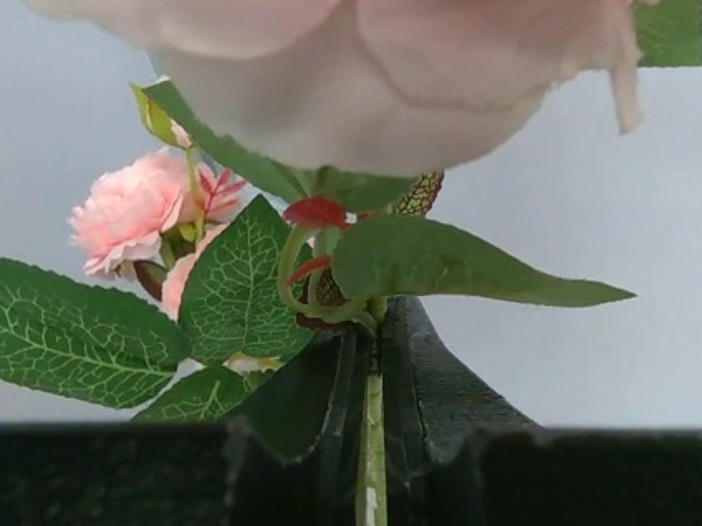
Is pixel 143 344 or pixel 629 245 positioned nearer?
pixel 143 344

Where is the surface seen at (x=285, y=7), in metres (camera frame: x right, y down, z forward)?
(-0.008, -0.031, 0.078)

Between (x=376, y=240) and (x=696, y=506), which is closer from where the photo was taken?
(x=696, y=506)

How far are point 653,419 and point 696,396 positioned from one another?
0.156 ft

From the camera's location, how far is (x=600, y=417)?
54.7 centimetres

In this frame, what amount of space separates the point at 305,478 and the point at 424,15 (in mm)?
56

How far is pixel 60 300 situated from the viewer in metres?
0.142

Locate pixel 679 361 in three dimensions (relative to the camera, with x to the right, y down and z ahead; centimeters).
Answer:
(24.5, 7.3, 47.1)

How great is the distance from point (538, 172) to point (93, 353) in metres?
0.327

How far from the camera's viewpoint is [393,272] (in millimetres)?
124

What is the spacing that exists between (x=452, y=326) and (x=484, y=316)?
0.032 m

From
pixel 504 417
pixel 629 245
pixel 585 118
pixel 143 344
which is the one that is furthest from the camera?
pixel 629 245

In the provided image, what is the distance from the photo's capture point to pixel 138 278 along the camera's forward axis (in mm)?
274

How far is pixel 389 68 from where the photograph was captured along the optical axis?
0.080 m

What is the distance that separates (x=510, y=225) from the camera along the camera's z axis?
44.3 centimetres

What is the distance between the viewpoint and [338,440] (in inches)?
2.81

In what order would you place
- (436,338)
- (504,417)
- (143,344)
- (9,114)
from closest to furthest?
1. (504,417)
2. (436,338)
3. (143,344)
4. (9,114)

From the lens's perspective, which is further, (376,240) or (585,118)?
(585,118)

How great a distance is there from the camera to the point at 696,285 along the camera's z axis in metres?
0.421

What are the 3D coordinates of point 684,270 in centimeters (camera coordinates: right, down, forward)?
(22.1, 0.5, 41.6)

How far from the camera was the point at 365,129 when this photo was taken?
8.4cm

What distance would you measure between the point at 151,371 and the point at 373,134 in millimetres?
87

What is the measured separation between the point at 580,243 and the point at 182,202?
28.2 cm
